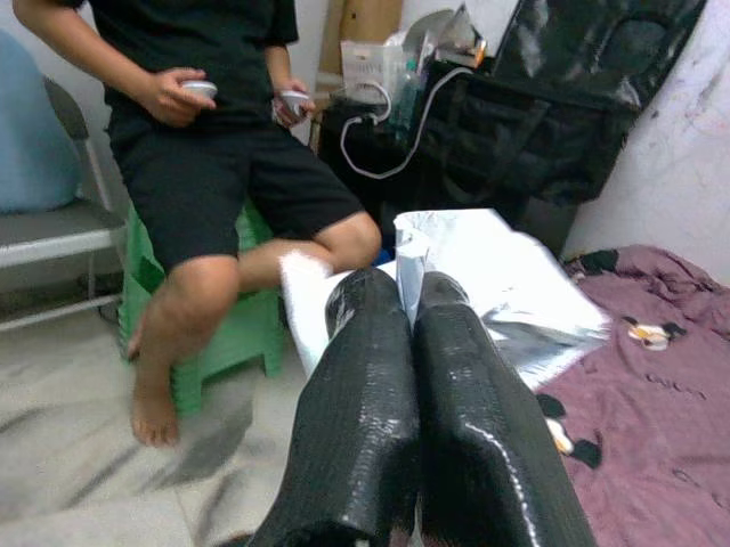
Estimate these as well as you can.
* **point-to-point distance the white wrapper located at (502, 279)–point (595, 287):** 105.3 cm
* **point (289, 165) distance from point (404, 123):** 50.6 cm
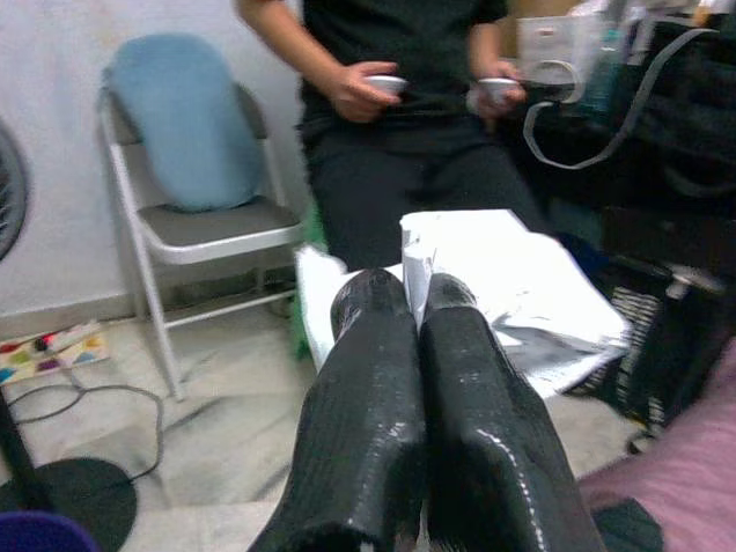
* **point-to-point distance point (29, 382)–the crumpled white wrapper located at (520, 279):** 139.0 cm
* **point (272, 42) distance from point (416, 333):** 90.7 cm
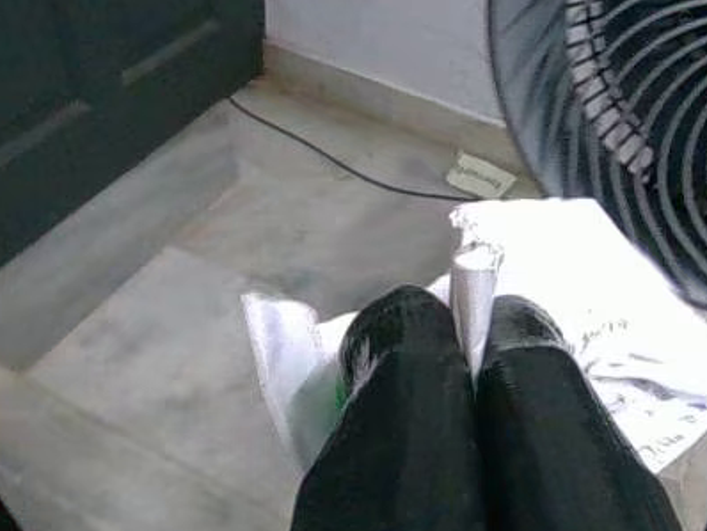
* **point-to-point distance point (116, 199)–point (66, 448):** 41.1 cm
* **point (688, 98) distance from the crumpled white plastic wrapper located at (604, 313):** 21.5 cm
